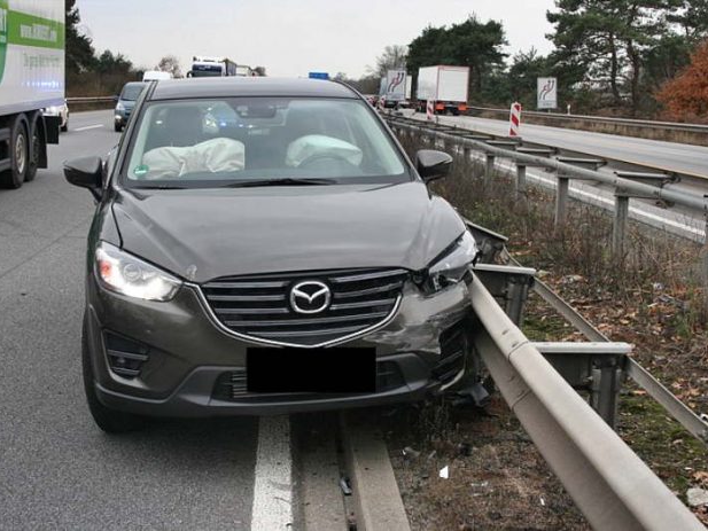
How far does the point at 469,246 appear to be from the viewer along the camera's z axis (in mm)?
4447

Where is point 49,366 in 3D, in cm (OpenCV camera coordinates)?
(-184, 61, 558)

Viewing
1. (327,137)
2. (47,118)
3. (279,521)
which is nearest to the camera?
(279,521)

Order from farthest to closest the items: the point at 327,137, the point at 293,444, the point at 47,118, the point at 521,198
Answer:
the point at 47,118
the point at 521,198
the point at 327,137
the point at 293,444

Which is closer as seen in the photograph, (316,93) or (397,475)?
(397,475)

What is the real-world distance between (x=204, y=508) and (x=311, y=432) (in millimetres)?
977

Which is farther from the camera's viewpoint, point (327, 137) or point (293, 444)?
point (327, 137)

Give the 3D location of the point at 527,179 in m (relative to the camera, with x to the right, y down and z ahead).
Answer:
(2.03, -1.01, 10.80)

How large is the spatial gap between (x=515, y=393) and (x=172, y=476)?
5.19ft

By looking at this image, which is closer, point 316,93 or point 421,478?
point 421,478

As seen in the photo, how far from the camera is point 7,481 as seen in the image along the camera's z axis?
3.96 metres

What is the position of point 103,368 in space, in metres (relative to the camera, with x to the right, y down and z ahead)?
(-1.09, 0.45, 4.03)

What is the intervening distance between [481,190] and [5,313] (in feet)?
20.3

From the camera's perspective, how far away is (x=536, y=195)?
10038mm

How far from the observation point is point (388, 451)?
13.7 feet

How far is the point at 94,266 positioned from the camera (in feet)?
13.7

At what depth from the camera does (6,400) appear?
4957 millimetres

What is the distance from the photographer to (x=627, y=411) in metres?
4.48

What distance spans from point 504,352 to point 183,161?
7.98 ft

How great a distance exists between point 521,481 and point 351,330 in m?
0.93

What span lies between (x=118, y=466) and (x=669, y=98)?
58.5 m

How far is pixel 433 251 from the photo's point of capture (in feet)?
13.7

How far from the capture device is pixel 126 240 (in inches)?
164
